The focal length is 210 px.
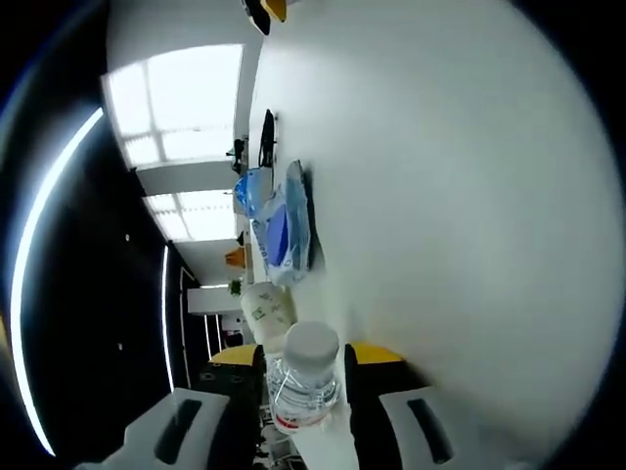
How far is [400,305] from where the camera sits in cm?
8.7

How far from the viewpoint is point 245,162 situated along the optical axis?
7.785 feet

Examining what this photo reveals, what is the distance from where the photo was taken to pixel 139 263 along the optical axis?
2990mm

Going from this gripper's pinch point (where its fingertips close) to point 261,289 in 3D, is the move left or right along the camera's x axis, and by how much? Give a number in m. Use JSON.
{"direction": "left", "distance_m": 0.065}

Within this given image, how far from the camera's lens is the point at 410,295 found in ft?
0.267

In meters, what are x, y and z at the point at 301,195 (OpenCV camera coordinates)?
(-0.007, -0.049, 0.185)

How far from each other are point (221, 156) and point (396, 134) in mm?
3269

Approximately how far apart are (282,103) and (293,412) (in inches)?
16.59

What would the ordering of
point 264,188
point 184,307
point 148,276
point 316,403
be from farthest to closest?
point 184,307, point 148,276, point 264,188, point 316,403

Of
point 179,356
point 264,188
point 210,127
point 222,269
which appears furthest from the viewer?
point 222,269

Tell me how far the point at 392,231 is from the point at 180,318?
6217 millimetres

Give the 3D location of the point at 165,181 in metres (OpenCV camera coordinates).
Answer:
(-2.456, -1.162, 2.801)

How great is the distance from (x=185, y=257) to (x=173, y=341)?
2.475m

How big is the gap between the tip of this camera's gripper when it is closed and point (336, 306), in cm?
3.7

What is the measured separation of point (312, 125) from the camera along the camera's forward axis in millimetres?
175

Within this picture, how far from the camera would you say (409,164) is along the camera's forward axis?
0.076 m

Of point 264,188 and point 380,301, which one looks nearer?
point 380,301

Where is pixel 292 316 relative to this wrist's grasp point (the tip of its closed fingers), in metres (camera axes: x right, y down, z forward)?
(-0.019, 0.040, 0.147)

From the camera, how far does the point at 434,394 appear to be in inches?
2.06

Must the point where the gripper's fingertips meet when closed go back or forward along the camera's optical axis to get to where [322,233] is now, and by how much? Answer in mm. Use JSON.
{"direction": "forward", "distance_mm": 47}

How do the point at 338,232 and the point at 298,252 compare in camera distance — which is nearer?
the point at 338,232

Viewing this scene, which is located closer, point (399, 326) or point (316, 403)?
point (399, 326)

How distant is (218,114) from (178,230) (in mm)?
3284

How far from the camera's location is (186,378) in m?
3.923

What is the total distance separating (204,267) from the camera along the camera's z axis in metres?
6.163

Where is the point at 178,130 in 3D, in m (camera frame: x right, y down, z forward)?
(-1.743, -1.583, 2.026)

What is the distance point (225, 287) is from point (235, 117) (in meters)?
5.366
